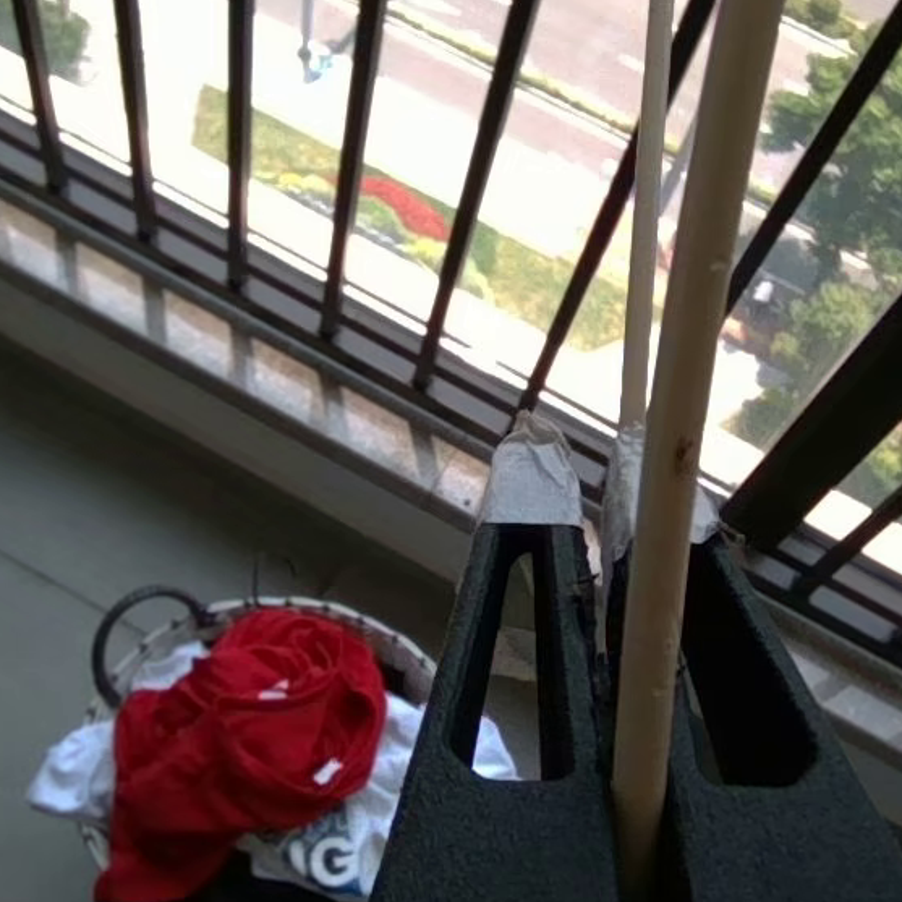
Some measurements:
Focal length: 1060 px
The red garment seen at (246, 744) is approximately 15.4 cm in width.
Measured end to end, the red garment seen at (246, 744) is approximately 28.7 cm.
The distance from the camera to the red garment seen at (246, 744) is 91.7 cm.
